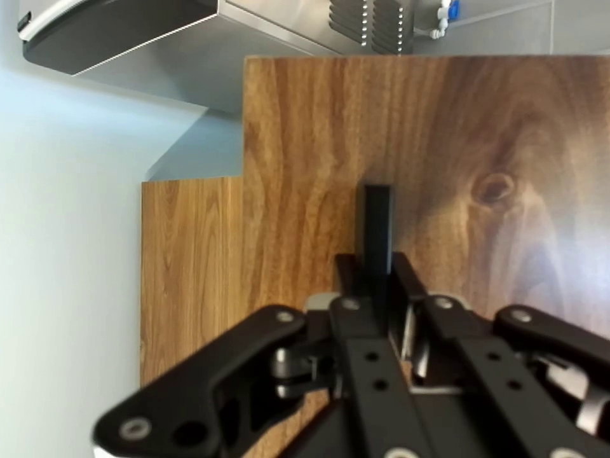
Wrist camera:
### Is the brown wood-grain door located at <311, 145> located more distant from the camera compared to the slim black bar handle located at <378, 219>?
Yes.

### Along the viewing direction, how far away is the steel machine located at <178, 64>? Tell me briefly.
The camera is 0.682 m from the steel machine located at <178, 64>.

### The pale wall located at <44, 254> is how far from the camera? Tell me briefly.
The depth is 0.774 m.

